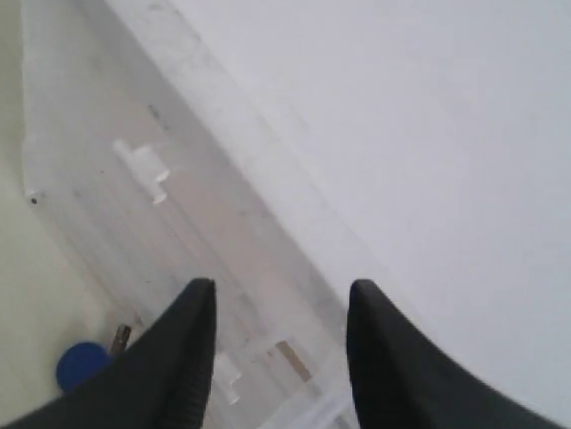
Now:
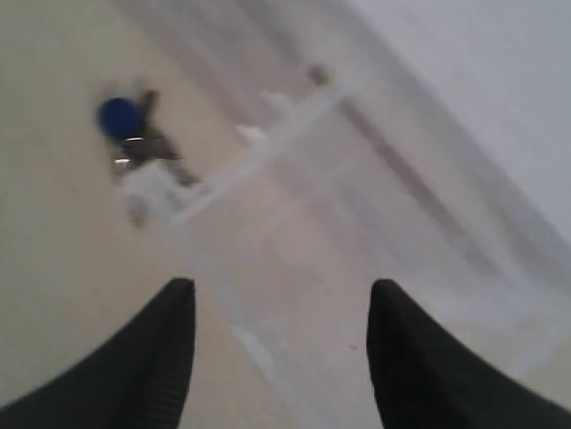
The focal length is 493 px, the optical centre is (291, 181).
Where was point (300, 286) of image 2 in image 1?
out of view
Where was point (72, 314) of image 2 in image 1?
out of view
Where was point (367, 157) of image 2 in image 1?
hidden
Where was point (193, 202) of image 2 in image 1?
out of view
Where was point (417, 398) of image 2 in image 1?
on the gripper
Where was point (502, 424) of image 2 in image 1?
on the gripper
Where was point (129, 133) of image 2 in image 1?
hidden
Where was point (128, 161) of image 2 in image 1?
hidden
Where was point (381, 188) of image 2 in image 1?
hidden
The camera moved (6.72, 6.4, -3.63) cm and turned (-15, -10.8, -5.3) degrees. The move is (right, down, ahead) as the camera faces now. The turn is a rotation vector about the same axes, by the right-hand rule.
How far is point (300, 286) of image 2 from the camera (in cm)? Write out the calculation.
Match in image 1: out of view, so can't triangulate
Estimated depth ≈ 40.1 cm
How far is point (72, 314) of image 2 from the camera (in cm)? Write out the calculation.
Match in image 1: out of view, so can't triangulate
Estimated depth ≈ 35.2 cm
